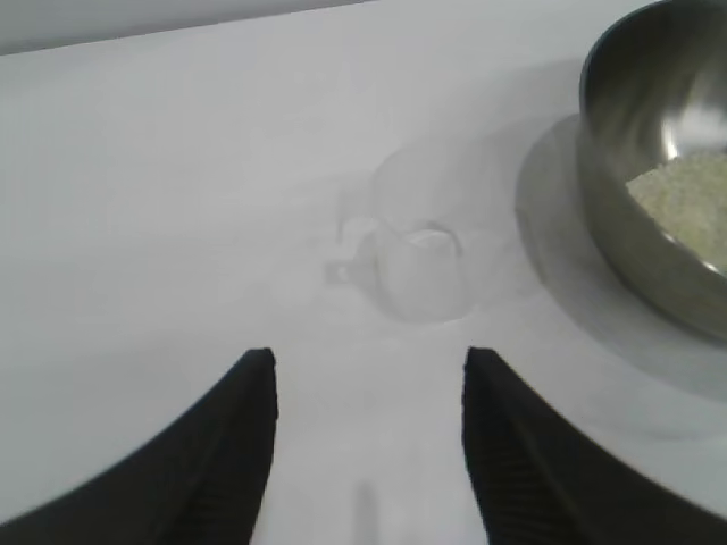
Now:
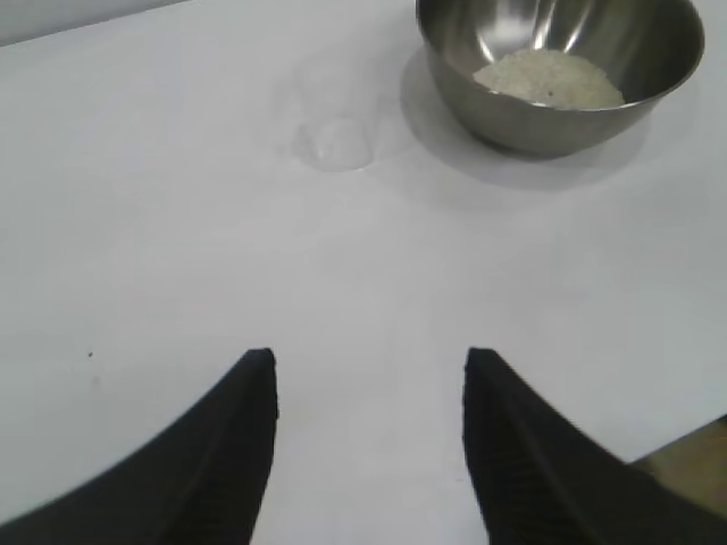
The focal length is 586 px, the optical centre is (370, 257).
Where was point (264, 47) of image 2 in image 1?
[330, 104]
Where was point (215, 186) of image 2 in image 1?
[229, 325]
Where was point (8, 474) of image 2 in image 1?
out of view
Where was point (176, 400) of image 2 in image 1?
out of view
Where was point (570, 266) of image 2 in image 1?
out of view
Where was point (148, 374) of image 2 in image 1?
out of view
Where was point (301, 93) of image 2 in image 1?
[375, 183]
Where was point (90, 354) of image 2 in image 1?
out of view
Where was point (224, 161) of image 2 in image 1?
[249, 283]
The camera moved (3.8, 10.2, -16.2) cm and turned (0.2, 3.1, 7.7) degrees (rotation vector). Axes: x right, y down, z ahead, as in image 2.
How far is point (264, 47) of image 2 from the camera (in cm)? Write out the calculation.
Match in image 1: (330, 104)
Lens distortion: small
Corrected for the turn = (330, 104) rotated by (-0.2, -3.1, -7.7) degrees = (278, 114)
Disparity in y = 114 - 47 = 67 px
Pixels from centre = 114 - 257 = -143 px
Depth = (focal length * move down - pixels from centre * move ahead) / disparity = (586 * 10.2 - (-143) * (-16.2)) / 67 = (5977.2 - 2316.6) / 67 = 3660.6 / 67 = 54.6 cm
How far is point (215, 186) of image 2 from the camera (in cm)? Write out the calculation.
Match in image 1: (229, 325)
Lens distortion: small
Corrected for the turn = (229, 325) rotated by (-0.2, -3.1, -7.7) degrees = (206, 349)
Disparity in y = 349 - 186 = 163 px
Pixels from centre = 349 - 257 = 92 px
Depth = (focal length * move down - pixels from centre * move ahead) / disparity = (586 * 10.2 - 92 * (-16.2)) / 163 = (5977.2 - (-1490.4)) / 163 = 7467.6 / 163 = 45.8 cm
